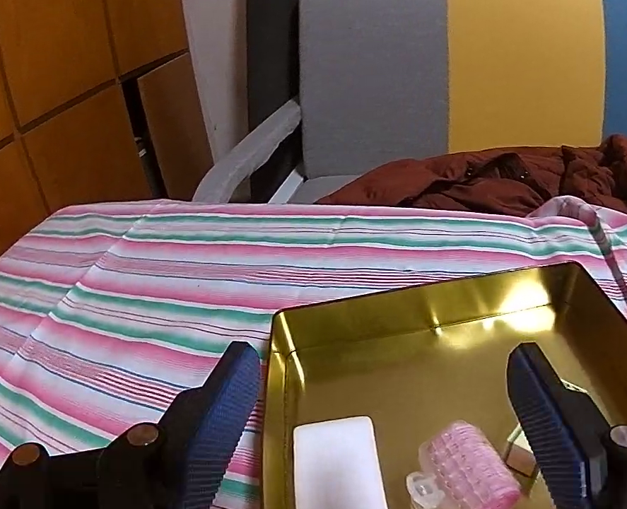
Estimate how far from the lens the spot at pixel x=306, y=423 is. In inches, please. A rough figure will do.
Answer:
The camera is 13 inches from the spot at pixel x=306, y=423.
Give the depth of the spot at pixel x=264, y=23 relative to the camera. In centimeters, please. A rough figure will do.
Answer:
I'd estimate 108 centimeters.
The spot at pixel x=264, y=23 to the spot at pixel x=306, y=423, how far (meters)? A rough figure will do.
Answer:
I'd say 1.08 meters.
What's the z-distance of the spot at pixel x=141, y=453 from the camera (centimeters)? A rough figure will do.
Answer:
It's 7 centimeters away.
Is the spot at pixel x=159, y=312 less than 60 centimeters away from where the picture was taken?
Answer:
Yes
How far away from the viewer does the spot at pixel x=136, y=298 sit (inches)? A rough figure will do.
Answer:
Around 19 inches.
